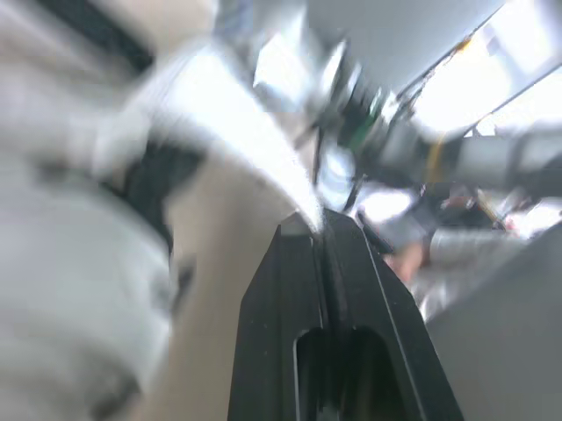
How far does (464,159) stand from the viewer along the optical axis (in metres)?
0.340

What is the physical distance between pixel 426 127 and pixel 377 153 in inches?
2.46

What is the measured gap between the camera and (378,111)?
1.093ft

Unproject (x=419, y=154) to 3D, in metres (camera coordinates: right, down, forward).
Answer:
(0.138, -0.057, 0.353)

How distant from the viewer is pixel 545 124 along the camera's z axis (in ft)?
1.034

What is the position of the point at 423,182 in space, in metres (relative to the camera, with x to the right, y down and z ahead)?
(0.146, -0.029, 0.362)

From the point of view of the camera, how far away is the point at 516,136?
323mm

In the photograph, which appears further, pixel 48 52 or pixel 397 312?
pixel 48 52

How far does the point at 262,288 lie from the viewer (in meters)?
0.064

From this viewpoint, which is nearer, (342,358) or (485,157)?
(342,358)

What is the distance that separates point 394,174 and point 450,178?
5.5cm

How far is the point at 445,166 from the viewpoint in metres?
0.350

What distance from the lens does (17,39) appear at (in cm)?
21.6

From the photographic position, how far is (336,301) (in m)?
0.060

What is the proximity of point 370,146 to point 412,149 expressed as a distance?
0.045m

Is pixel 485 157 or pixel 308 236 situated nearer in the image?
pixel 308 236

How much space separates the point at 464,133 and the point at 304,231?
13.38 inches

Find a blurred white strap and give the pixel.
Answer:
[254, 122]
